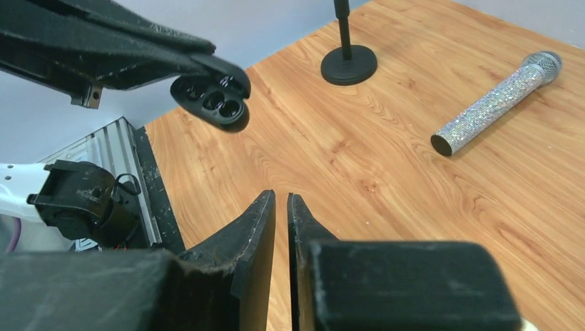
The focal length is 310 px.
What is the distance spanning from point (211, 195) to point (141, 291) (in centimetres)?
48.4

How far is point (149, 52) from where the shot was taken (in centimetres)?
19.4

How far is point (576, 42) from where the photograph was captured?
499mm

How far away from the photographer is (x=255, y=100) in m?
0.61

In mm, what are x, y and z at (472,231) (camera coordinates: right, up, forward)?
(220, -80, 371)

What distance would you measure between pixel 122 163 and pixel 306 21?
0.54 m

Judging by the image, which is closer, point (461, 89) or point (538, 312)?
point (538, 312)

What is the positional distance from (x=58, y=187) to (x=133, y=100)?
0.35 m

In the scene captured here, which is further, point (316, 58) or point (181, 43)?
point (316, 58)

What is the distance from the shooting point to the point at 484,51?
543 millimetres

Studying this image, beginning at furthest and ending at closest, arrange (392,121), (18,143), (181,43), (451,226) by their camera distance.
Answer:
(18,143) > (392,121) > (451,226) > (181,43)

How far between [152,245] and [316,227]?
0.44 meters

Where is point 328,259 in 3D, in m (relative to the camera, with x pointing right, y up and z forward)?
(0.004, -0.010, 0.033)

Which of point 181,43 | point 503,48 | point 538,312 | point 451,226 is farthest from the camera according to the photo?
point 503,48

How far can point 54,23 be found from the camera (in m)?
0.17

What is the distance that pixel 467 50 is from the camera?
1.823 feet

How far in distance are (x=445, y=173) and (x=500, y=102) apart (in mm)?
129

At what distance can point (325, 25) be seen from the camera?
714 millimetres

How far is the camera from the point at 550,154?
0.41 meters

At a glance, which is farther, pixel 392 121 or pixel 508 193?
pixel 392 121

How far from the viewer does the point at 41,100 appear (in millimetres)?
588

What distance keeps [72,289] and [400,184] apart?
1.432 ft

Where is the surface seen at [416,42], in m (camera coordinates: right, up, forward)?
(0.248, 0.245, 0.602)
